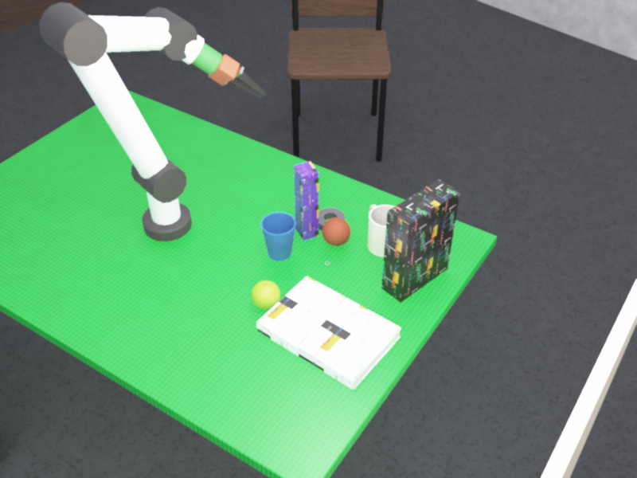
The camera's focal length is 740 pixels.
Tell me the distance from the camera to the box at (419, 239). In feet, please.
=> 4.9 ft.
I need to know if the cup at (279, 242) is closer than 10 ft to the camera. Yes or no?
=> Yes.
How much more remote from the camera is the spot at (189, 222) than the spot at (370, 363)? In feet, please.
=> 1.0 ft.
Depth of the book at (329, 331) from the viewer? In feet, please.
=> 4.9 ft.
